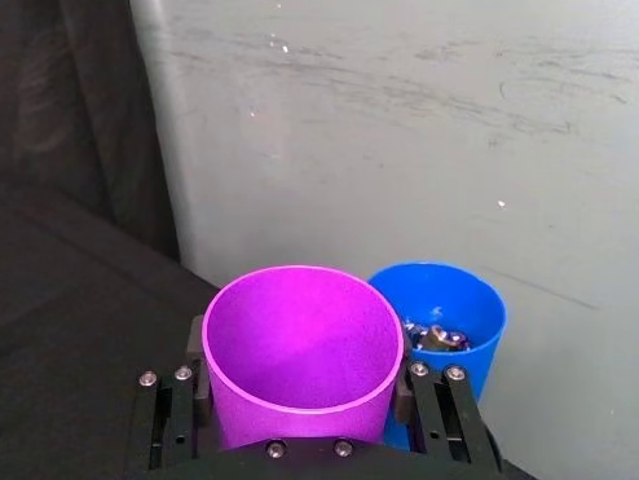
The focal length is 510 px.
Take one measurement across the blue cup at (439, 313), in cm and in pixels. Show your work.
True size ≈ 6.4 cm
Edges: (375, 274), (496, 349)
Apparent size = √((496 − 375)² + (349 − 274)²) = 142 px
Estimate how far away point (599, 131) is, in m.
0.460
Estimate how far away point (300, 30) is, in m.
0.685
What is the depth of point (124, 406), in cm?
40.6
